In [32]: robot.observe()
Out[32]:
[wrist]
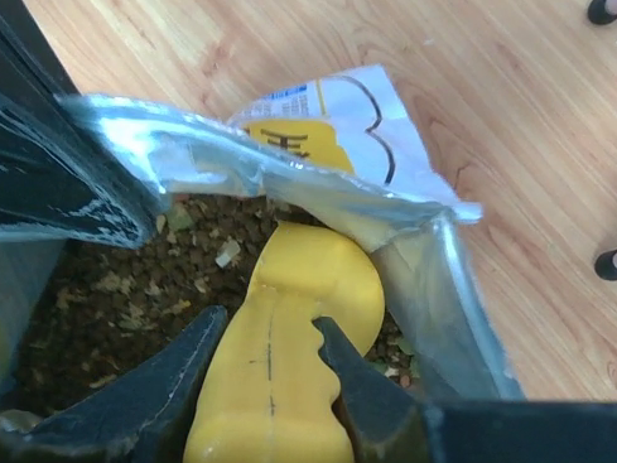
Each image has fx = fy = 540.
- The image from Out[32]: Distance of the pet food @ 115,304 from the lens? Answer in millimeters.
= 293
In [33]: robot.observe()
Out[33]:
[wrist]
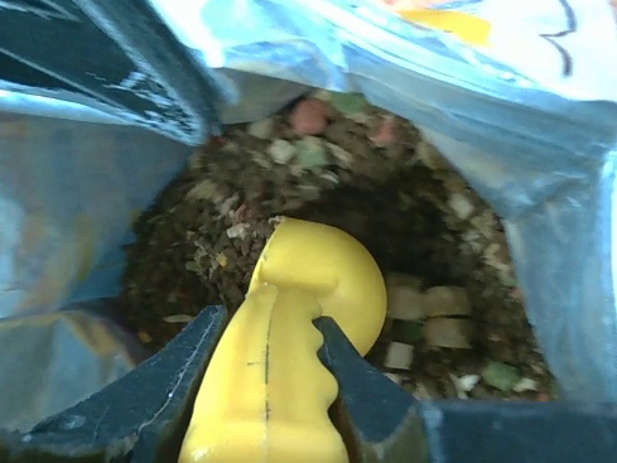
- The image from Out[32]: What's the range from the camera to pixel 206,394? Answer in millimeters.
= 84
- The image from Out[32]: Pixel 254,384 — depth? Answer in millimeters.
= 84
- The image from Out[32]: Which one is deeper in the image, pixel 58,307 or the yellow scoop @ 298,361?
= pixel 58,307
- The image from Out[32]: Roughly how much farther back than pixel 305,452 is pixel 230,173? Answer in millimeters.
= 74
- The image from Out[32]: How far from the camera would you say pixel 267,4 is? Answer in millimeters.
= 421
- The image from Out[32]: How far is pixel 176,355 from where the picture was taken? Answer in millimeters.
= 109
